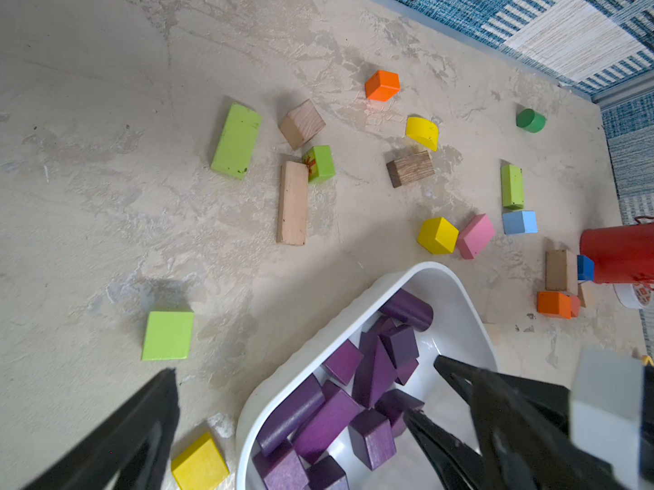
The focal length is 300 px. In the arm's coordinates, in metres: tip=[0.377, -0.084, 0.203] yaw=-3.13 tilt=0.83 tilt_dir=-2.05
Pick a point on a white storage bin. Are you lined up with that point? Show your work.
White storage bin: at (457, 337)
Spot straight below the gripper: (227, 324)
Error right in the image ≈ 0.233 m
Error up in the image ≈ -0.023 m
Image right, in the arm's axes = (cos(yaw), sin(yaw)) = (cos(-3.13), sin(-3.13)) = (-1.000, -0.012)
Image up, in the arm's axes = (-sin(yaw), cos(yaw)) = (0.012, -1.000)
Move = error right × image right + error up × image up = 0.233 × (-1.000, -0.012) + (-0.023) × (0.012, -1.000) = (-0.233, 0.020) m
New position = tip + move = (0.377, -0.084) + (-0.233, 0.020) = (0.144, -0.064) m
Distance to move = √((-0.233)² + 0.020²) = 0.234 m
Lined up (within 0.02 m)? 0.234 ≥ 0.02, so no
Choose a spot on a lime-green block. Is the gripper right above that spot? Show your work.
Lime-green block: at (236, 144)
Spot straight below the gripper: (227, 324)
Error right in the image ≈ -0.004 m
Error up in the image ≈ 0.142 m
Image right, in the arm's axes = (cos(yaw), sin(yaw)) = (cos(-3.13), sin(-3.13)) = (-1.000, -0.012)
Image up, in the arm's axes = (-sin(yaw), cos(yaw)) = (0.012, -1.000)
Move = error right × image right + error up × image up = -0.004 × (-1.000, -0.012) + 0.142 × (0.012, -1.000) = (0.006, -0.142) m
New position = tip + move = (0.377, -0.084) + (0.006, -0.142) = (0.383, -0.226) m
Distance to move = √(0.006² + (-0.142)²) = 0.142 m
Lined up (within 0.02 m)? 0.142 ≥ 0.02, so no
